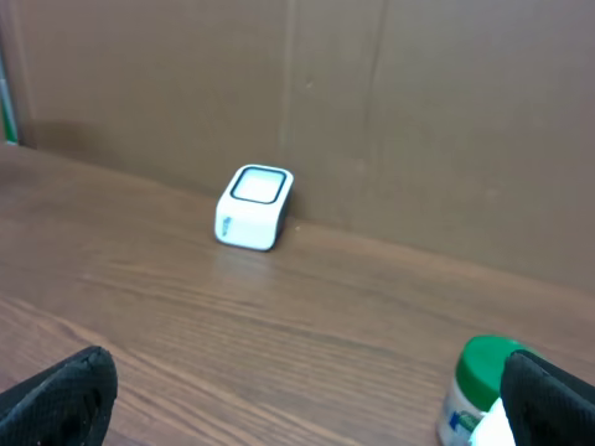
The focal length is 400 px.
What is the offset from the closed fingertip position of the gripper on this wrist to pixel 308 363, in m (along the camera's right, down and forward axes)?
(0.007, 0.102, 0.294)

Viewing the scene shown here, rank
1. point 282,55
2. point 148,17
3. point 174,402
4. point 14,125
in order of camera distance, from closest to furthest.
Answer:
point 174,402 → point 282,55 → point 148,17 → point 14,125

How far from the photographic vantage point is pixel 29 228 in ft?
1.913

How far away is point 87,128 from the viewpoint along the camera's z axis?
87.4 centimetres

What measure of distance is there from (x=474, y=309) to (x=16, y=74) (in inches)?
41.24

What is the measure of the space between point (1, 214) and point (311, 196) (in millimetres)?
476

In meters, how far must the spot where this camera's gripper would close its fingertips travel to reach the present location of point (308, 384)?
0.294

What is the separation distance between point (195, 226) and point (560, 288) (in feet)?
1.817

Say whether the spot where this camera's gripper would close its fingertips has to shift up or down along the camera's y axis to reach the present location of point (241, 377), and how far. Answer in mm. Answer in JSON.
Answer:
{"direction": "down", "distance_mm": 106}

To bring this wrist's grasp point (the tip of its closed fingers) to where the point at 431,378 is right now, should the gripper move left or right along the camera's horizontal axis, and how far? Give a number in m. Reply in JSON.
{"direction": "right", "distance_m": 0.128}

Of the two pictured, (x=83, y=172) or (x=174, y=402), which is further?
(x=83, y=172)

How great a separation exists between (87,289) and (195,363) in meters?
0.179

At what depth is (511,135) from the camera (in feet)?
1.741

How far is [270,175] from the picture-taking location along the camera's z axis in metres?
0.628

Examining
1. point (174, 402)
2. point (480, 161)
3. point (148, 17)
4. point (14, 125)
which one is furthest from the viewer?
point (14, 125)

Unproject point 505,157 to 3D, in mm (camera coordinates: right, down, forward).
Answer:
(287, -90, 543)

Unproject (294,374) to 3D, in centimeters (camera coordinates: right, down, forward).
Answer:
(-0.2, 14.1, 37.4)

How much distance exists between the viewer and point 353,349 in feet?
1.353

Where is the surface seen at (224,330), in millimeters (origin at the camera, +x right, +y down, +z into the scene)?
(-75, 112, 424)

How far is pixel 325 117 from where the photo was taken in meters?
0.631

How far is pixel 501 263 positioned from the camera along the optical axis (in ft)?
1.947

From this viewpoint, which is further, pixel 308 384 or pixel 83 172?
pixel 83 172

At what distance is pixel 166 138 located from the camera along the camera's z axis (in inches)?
30.95

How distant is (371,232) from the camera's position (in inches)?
26.20

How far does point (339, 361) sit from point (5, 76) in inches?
39.70

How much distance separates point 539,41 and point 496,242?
27.4 cm

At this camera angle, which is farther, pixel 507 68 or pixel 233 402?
pixel 507 68
